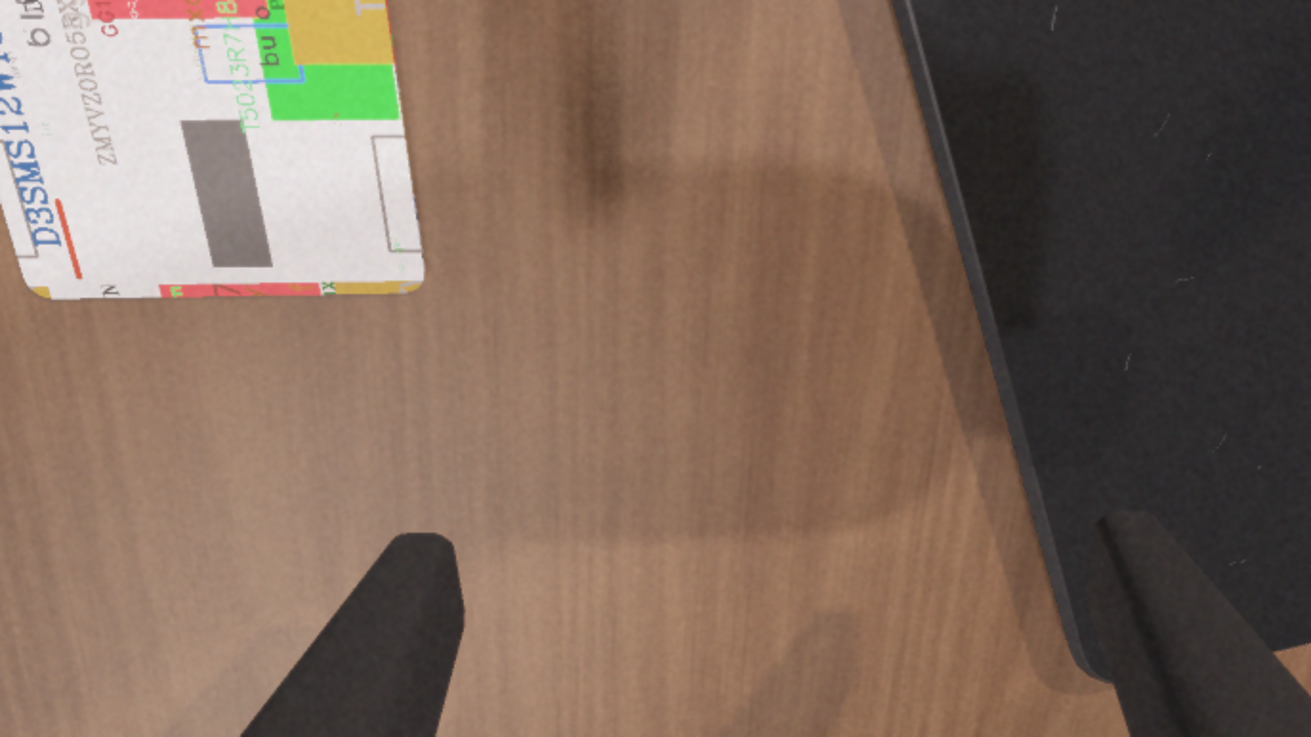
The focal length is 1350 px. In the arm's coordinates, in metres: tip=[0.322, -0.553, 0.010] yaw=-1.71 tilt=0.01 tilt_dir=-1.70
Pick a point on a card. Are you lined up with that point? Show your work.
Card: pixel (189, 60)
Where the gripper would land: (768, 384)
Offset right in the picture ~ -0.071 m
Offset up in the picture ~ 0.053 m
Picture right, in the arm's axes = (cos(yaw), sin(yaw)) = (cos(-1.71), sin(-1.71)) = (-0.139, -0.990)
Picture up, in the arm's axes = (-sin(yaw), cos(yaw)) = (0.990, -0.139)
Move = offset right * picture right + offset up * picture up = -0.071 * (-0.139, -0.990) + 0.053 * (0.990, -0.139) = (0.062, 0.063) m
Target = tip + move = (0.322, -0.553) + (0.062, 0.063) = (0.384, -0.490) m
Length of the move = sqrt(0.062**2 + 0.063**2) = 0.088 m
Lined up (within 0.02 m)? 0.088 >= 0.02, so no
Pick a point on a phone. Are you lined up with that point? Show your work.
Phone: pixel (1239, 191)
Where the gripper would land: (768, 384)
Offset right in the picture ~ 0.062 m
Offset up in the picture ~ 0.033 m
Picture right, in the arm's axes = (cos(yaw), sin(yaw)) = (cos(-1.71), sin(-1.71)) = (-0.139, -0.990)
Picture up, in the arm's axes = (-sin(yaw), cos(yaw)) = (0.990, -0.139)
Move = offset right * picture right + offset up * picture up = 0.062 * (-0.139, -0.990) + 0.033 * (0.990, -0.139) = (0.024, -0.066) m
Target = tip + move = (0.322, -0.553) + (0.024, -0.066) = (0.346, -0.619) m
Length of the move = sqrt(0.024**2 + (-0.066)**2) = 0.070 m
Lined up (within 0.02 m)? 0.070 >= 0.02, so no
